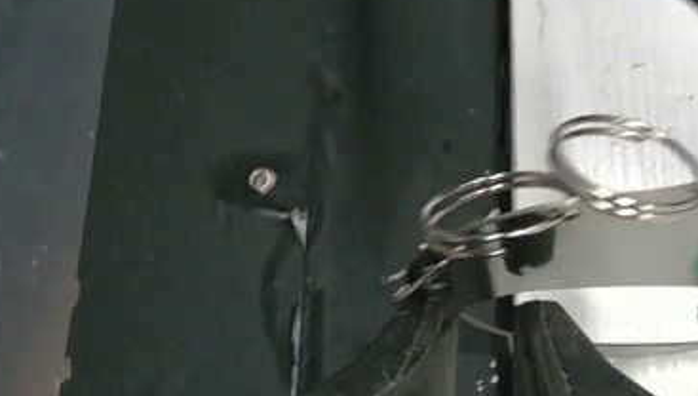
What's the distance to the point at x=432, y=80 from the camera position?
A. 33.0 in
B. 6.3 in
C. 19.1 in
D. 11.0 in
D
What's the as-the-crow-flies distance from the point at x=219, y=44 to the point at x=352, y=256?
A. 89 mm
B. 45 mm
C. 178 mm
A
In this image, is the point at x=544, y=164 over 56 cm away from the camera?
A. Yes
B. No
B
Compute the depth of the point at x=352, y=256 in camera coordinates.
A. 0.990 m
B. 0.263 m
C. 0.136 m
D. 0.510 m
B
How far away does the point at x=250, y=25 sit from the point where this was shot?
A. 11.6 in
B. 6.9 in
A
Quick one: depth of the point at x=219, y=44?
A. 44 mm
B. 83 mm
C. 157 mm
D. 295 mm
D
